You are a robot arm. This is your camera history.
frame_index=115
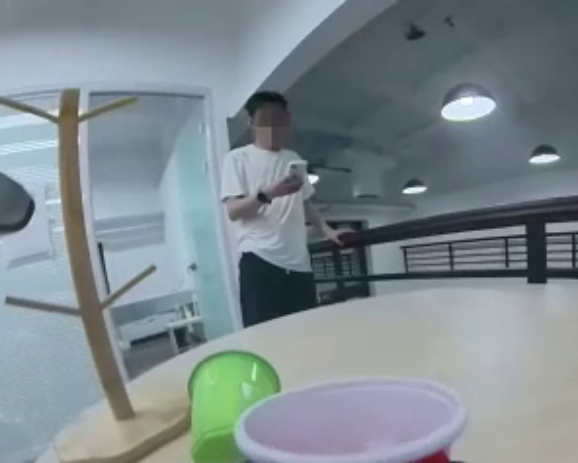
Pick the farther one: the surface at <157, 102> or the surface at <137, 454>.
surface at <157, 102>
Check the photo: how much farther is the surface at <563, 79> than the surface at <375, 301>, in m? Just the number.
2.33
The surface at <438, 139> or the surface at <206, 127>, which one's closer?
surface at <206, 127>
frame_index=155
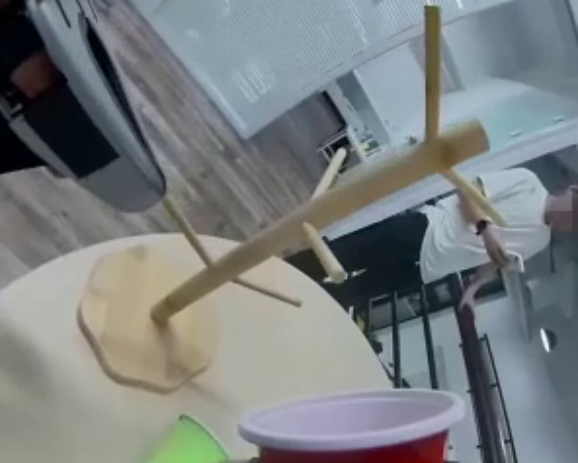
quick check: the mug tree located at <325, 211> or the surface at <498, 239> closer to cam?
mug tree located at <325, 211>
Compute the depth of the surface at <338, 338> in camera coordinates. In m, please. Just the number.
0.59
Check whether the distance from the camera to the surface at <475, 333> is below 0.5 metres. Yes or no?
no
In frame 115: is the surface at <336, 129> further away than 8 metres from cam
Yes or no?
no
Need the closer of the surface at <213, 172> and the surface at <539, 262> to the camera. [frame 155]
surface at <213, 172>
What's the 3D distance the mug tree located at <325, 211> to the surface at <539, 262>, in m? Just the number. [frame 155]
5.35
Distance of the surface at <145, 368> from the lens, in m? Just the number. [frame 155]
0.27
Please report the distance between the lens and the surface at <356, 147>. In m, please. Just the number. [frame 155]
3.33
